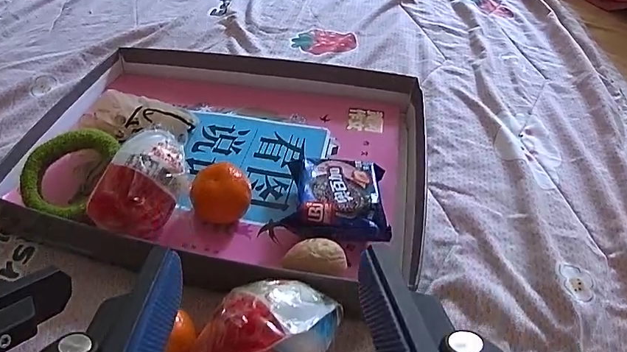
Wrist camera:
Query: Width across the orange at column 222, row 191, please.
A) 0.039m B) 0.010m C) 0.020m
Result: A)
